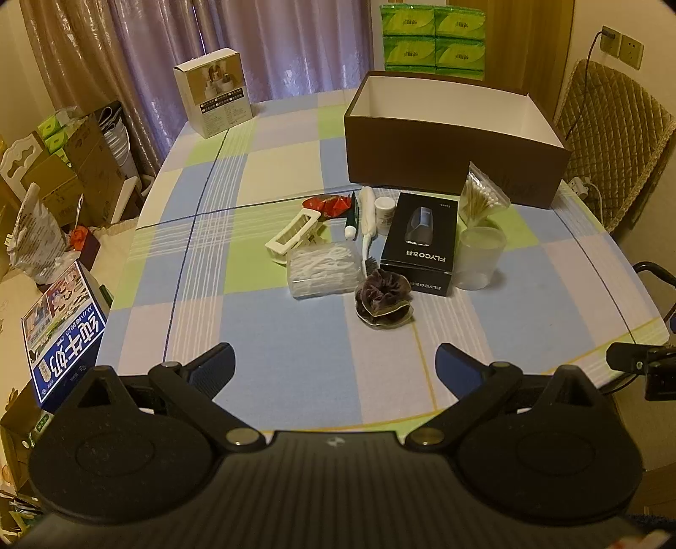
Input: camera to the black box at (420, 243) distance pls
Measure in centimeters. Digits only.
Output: 34.8
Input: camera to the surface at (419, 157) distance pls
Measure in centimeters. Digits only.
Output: 42.7
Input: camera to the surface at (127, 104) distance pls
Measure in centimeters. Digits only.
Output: 118.4
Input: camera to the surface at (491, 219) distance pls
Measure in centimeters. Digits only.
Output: 43.0
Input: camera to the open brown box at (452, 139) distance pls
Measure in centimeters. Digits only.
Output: 39.2
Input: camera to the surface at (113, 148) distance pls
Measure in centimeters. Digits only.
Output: 110.5
